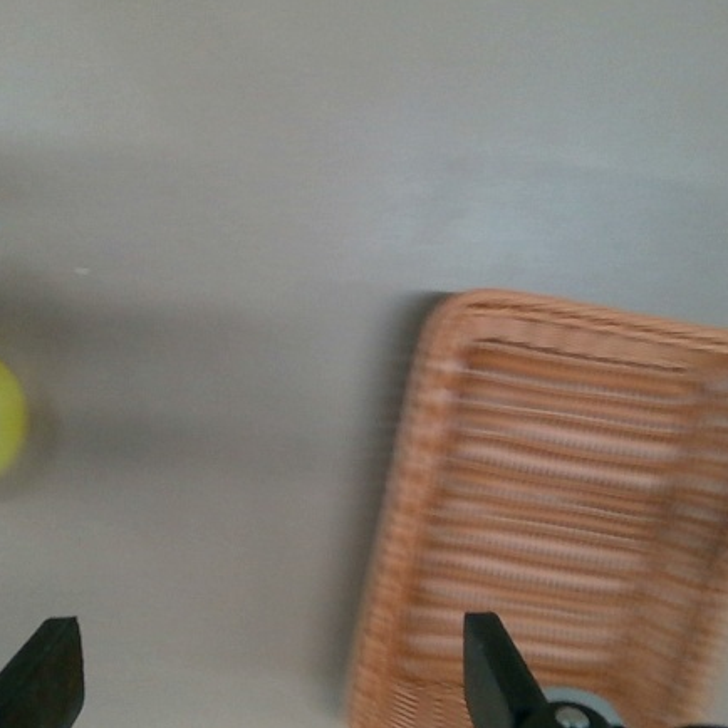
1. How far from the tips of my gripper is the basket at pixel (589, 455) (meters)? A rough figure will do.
Around 0.36 m to the basket at pixel (589, 455).
